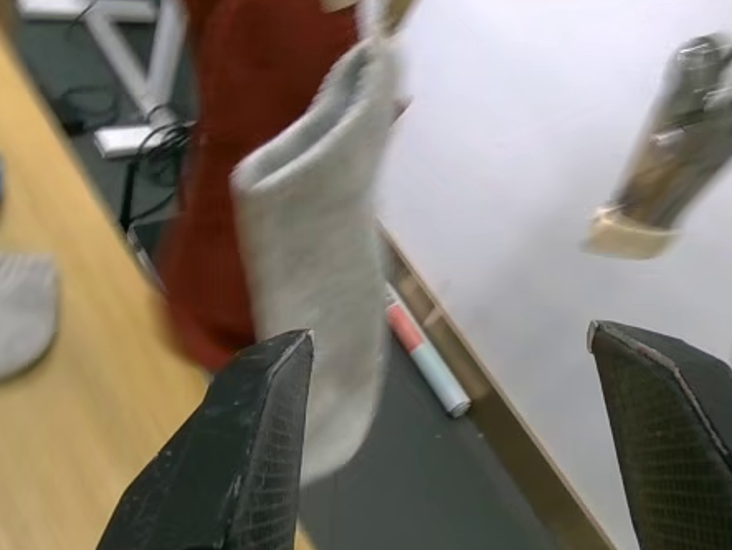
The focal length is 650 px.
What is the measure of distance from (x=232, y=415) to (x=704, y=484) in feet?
0.170

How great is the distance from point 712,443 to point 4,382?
298mm

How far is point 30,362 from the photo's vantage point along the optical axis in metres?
0.297

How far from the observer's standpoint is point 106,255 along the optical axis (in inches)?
13.89

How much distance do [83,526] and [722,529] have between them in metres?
0.261

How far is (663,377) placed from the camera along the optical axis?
0.076m

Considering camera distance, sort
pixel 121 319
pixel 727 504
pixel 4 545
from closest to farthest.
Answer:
pixel 727 504 < pixel 4 545 < pixel 121 319

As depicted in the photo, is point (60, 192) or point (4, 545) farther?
point (60, 192)

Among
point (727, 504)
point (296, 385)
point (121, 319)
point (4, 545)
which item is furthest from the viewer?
point (121, 319)

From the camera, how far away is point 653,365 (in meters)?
0.079

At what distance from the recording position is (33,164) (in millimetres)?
374

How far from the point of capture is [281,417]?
0.270 feet

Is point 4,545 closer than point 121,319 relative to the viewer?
Yes

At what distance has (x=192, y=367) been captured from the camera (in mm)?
328

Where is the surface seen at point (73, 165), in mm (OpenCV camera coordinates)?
(-171, -64, 384)

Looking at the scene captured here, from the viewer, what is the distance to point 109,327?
325 millimetres

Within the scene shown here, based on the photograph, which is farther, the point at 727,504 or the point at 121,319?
the point at 121,319

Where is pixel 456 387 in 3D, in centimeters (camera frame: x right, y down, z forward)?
(17.4, 21.3, 121.7)

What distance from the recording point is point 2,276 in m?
0.314

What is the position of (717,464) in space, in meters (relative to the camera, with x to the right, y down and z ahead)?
(0.036, 0.019, 0.063)

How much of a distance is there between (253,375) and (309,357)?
0.022 m
